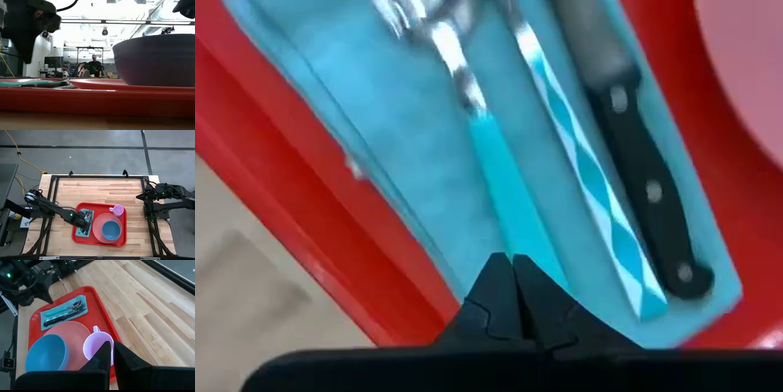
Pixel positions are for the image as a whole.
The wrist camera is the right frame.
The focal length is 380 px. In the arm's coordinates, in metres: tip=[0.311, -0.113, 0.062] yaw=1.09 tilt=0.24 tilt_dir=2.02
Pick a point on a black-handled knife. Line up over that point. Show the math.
Black-handled knife: at (630, 137)
Going straight down, the gripper lands at: (487, 233)
Error right in the picture ≈ 0.061 m
Error up in the picture ≈ 0.042 m
Picture right, in the arm's axes = (cos(yaw), sin(yaw)) = (cos(1.09), sin(1.09)) = (0.462, 0.887)
Picture up, in the arm's axes = (-sin(yaw), cos(yaw)) = (-0.887, 0.462)
Move = error right × picture right + error up × picture up = 0.061 × (0.462, 0.887) + 0.042 × (-0.887, 0.462) = (-0.009, 0.074) m
New position = tip + move = (0.311, -0.113) + (-0.009, 0.074) = (0.302, -0.039) m
Distance to move = √((-0.009)² + 0.074²) = 0.075 m
Lined up already (within 0.02 m)? 0.075 ≥ 0.02, so no
